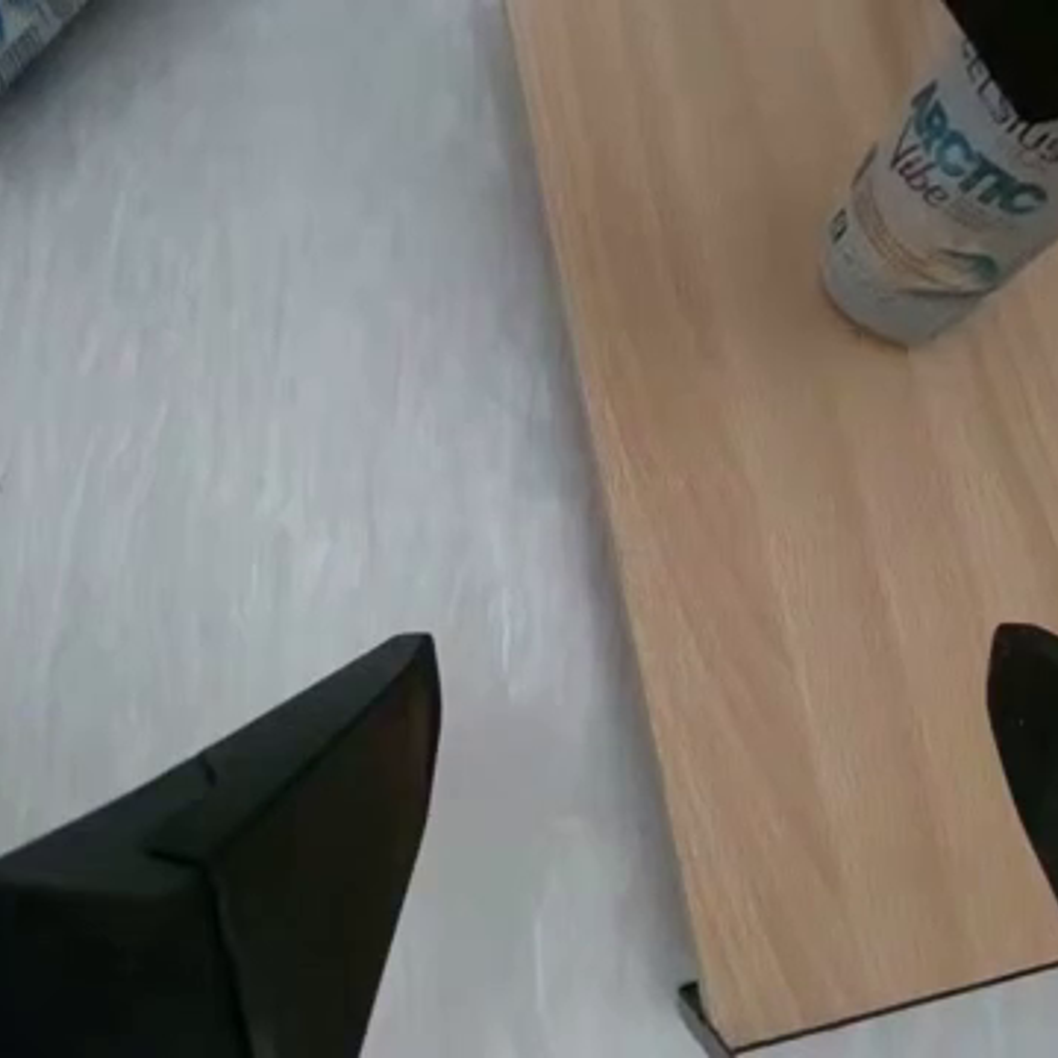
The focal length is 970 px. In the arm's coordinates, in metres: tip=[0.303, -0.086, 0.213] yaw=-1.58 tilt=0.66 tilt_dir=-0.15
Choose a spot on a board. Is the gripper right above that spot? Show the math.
Board: at (877, 498)
Where the gripper would land: (584, 774)
Gap right in the picture ≈ 0.088 m
Gap up in the picture ≈ 0.084 m
Picture right, in the arm's axes = (cos(yaw), sin(yaw)) = (cos(-1.58), sin(-1.58)) = (-0.009, -1.000)
Picture up, in the arm's axes = (-sin(yaw), cos(yaw)) = (1.000, -0.009)
Move = gap right * picture right + gap up * picture up = 0.088 * (-0.009, -1.000) + 0.084 * (1.000, -0.009) = (0.083, -0.089) m
New position = tip + move = (0.303, -0.086) + (0.083, -0.089) = (0.386, -0.175) m
Length of the move = sqrt(0.083^2 + (-0.089)^2) = 0.122 m
Lined up (within 0.02 m)? 0.122 >= 0.02, so no
